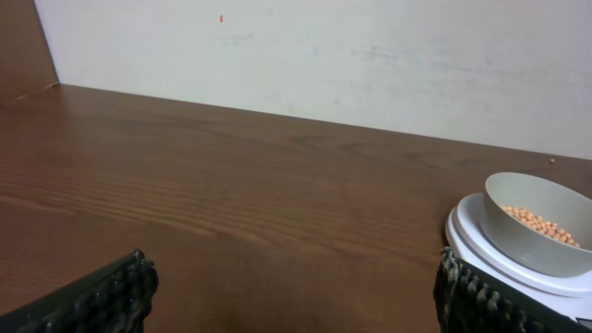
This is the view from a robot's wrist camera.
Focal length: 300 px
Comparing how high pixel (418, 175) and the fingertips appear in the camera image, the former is higher.
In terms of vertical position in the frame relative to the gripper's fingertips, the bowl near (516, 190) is further up.
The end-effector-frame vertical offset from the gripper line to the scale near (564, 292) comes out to 150 millimeters down.
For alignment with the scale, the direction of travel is right.
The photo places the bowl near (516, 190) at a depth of 337 millimeters.
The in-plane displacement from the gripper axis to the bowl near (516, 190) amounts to 247 millimeters right and 100 millimeters down.
